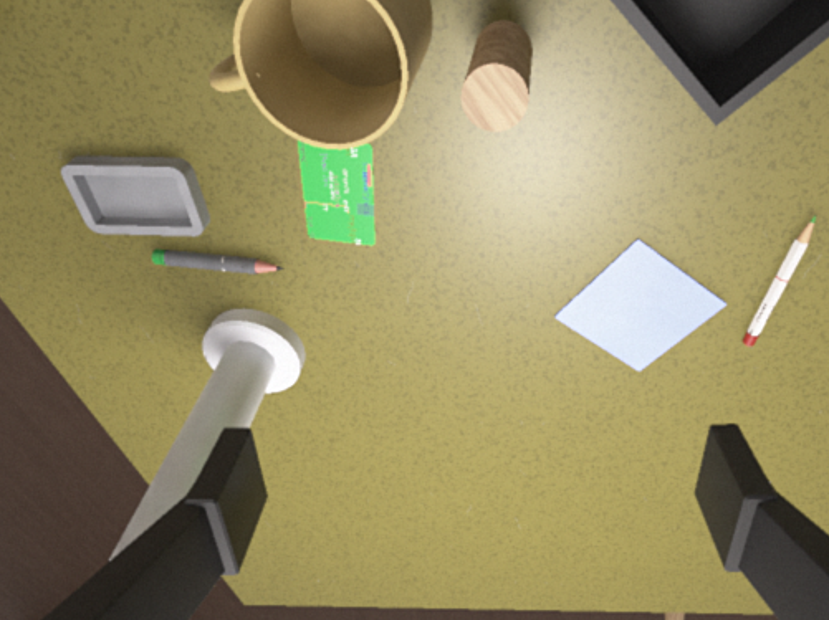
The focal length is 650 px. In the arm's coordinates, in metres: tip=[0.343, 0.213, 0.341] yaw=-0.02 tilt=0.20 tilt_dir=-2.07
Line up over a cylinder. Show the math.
Cylinder: at (498, 76)
Spot straight below the gripper: (528, 29)
Error right in the image ≈ -0.013 m
Error up in the image ≈ -0.002 m
Image right, in the arm's axes = (cos(yaw), sin(yaw)) = (cos(-0.02), sin(-0.02)) = (1.000, -0.020)
Image up, in the arm's axes = (-sin(yaw), cos(yaw)) = (0.020, 1.000)
Move = error right × image right + error up × image up = -0.013 × (1.000, -0.020) + (-0.002) × (0.020, 1.000) = (-0.013, -0.002) m
Target = tip + move = (0.343, 0.213) + (-0.013, -0.002) = (0.330, 0.211) m
Distance to move = √((-0.013)² + (-0.002)²) = 0.013 m
Lined up before moving (within 0.02 m)? 0.013 < 0.02, so yes
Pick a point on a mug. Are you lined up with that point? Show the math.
Mug: at (331, 45)
Spot straight below the gripper: (528, 29)
Error right in the image ≈ -0.126 m
Error up in the image ≈ -0.011 m
Image right, in the arm's axes = (cos(yaw), sin(yaw)) = (cos(-0.02), sin(-0.02)) = (1.000, -0.020)
Image up, in the arm's axes = (-sin(yaw), cos(yaw)) = (0.020, 1.000)
Move = error right × image right + error up × image up = -0.126 × (1.000, -0.020) + (-0.011) × (0.020, 1.000) = (-0.126, -0.008) m
Target = tip + move = (0.343, 0.213) + (-0.126, -0.008) = (0.217, 0.205) m
Distance to move = √((-0.126)² + (-0.008)²) = 0.126 m
Lined up (within 0.02 m)? 0.126 ≥ 0.02, so no
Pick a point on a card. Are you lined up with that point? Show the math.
Card: at (338, 192)
Spot straight below the gripper: (528, 29)
Error right in the image ≈ -0.139 m
Error up in the image ≈ -0.118 m
Image right, in the arm's axes = (cos(yaw), sin(yaw)) = (cos(-0.02), sin(-0.02)) = (1.000, -0.020)
Image up, in the arm's axes = (-sin(yaw), cos(yaw)) = (0.020, 1.000)
Move = error right × image right + error up × image up = -0.139 × (1.000, -0.020) + (-0.118) × (0.020, 1.000) = (-0.141, -0.115) m
Target = tip + move = (0.343, 0.213) + (-0.141, -0.115) = (0.202, 0.098) m
Distance to move = √((-0.141)² + (-0.115)²) = 0.182 m
Lined up (within 0.02 m)? 0.182 ≥ 0.02, so no
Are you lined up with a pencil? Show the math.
Pencil: at (778, 285)
Spot straight below the gripper: (528, 29)
Error right in the image ≈ 0.202 m
Error up in the image ≈ -0.178 m
Image right, in the arm's axes = (cos(yaw), sin(yaw)) = (cos(-0.02), sin(-0.02)) = (1.000, -0.020)
Image up, in the arm's axes = (-sin(yaw), cos(yaw)) = (0.020, 1.000)
Move = error right × image right + error up × image up = 0.202 × (1.000, -0.020) + (-0.178) × (0.020, 1.000) = (0.198, -0.182) m
Target = tip + move = (0.343, 0.213) + (0.198, -0.182) = (0.541, 0.031) m
Distance to move = √(0.198² + (-0.182)²) = 0.269 m
Lined up (within 0.02 m)? 0.269 ≥ 0.02, so no
